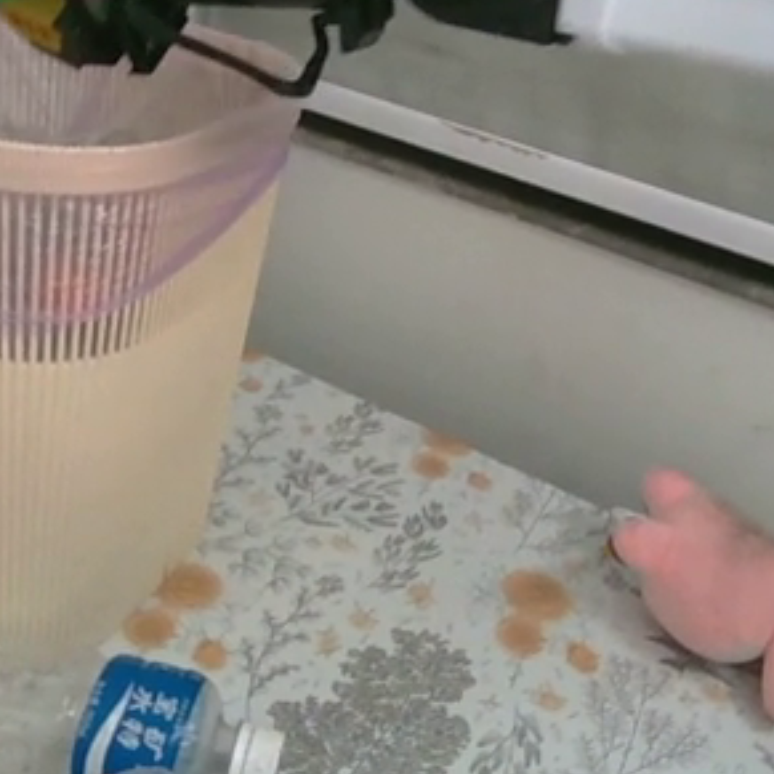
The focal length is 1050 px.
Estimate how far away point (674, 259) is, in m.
0.830
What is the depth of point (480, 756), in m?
0.550
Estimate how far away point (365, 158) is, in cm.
94.0
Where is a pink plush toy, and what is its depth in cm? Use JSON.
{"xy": [727, 591], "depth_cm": 61.1}
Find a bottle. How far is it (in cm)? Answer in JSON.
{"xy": [150, 716], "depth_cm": 46.1}
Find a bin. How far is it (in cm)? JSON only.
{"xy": [1, 251], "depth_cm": 42.0}
